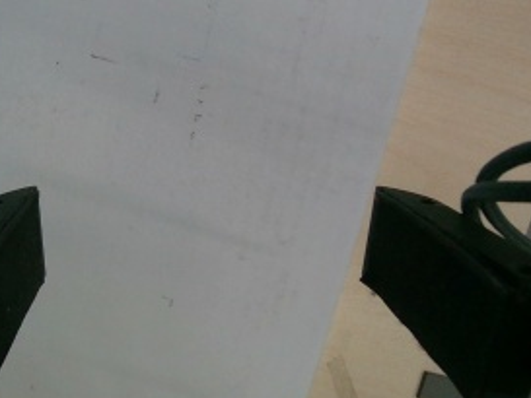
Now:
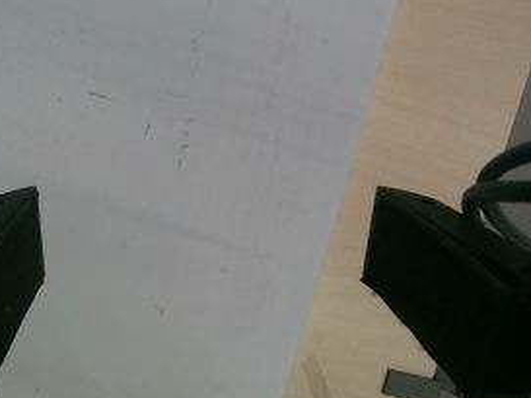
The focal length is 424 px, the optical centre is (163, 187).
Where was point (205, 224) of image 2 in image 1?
[220, 204]
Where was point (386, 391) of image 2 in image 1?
[421, 396]
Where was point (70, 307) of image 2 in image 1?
[69, 296]
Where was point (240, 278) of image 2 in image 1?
[259, 266]
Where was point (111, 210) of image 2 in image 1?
[115, 188]
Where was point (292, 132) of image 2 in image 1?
[321, 101]
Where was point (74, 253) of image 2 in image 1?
[74, 236]
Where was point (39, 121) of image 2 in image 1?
[35, 87]
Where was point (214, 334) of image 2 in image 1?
[230, 329]
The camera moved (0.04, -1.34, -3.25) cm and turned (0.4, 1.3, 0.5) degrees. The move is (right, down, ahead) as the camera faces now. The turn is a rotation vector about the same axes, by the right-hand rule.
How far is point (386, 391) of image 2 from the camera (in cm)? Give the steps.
Same point in image 1: (421, 396)
Lens distortion: small
Corrected for the turn = (421, 396) rotated by (-0.4, -1.3, -0.5) degrees = (411, 395)
Parallax in x = 411 − 386 = 25 px
Pixels from centre = 411 − 163 = 248 px
Depth = (focal length × move right − pixels from centre × move ahead) ÷ parallax = (424 × 0.04 − 248 × (-3.25)) ÷ 25 = (16.96 − (-806)) ÷ 25 = 822.96 ÷ 25 = 32.9 cm
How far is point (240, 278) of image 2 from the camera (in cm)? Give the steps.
Same point in image 1: (259, 266)
Lens distortion: small
Corrected for the turn = (259, 266) rotated by (-0.4, -1.3, -0.5) degrees = (250, 268)
Parallax in x = 250 − 240 = 10 px
Pixels from centre = 250 − 163 = 87 px
Depth = (focal length × move right − pixels from centre × move ahead) ÷ parallax = (424 × 0.04 − 87 × (-3.25)) ÷ 10 = (16.96 − (-282.75)) ÷ 10 = 299.71 ÷ 10 = 30.0 cm
